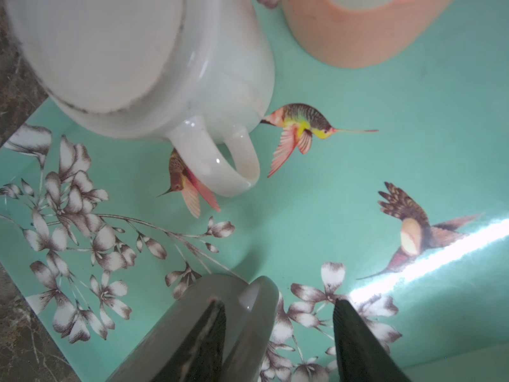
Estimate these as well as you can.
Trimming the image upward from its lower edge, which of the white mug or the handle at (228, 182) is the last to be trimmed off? the white mug
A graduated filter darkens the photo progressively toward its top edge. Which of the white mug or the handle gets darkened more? the white mug
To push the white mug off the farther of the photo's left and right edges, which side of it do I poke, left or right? left
